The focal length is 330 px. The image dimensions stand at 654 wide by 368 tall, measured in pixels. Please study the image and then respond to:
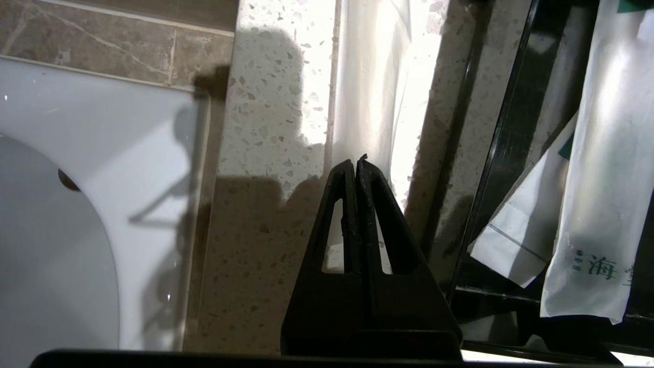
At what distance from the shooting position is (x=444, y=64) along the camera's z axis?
0.532 ft

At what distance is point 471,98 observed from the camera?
16.3 centimetres

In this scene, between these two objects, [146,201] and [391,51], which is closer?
[391,51]

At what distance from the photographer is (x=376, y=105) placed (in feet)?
0.505

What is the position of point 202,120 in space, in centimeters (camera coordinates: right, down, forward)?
(-18.1, -9.3, 47.4)

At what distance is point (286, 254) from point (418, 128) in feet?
0.303

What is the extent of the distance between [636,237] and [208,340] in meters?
0.202

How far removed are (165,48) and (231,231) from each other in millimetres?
456

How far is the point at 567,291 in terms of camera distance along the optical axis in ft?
0.469

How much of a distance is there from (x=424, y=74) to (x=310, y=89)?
5.6cm

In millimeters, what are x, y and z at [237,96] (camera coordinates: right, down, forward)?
(-43, -42, 157)

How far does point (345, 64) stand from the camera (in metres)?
0.153

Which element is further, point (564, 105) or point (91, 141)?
point (91, 141)

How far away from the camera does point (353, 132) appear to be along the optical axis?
0.496ft

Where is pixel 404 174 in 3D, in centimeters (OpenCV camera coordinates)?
(3.8, -0.5, 16.9)

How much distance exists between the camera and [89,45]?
0.502 m

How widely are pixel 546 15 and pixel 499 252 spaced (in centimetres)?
11.5

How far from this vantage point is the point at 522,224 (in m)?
0.162

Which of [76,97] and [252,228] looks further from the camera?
[76,97]

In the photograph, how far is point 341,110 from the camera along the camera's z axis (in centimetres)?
15.3

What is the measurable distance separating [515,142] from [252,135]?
12.8 centimetres
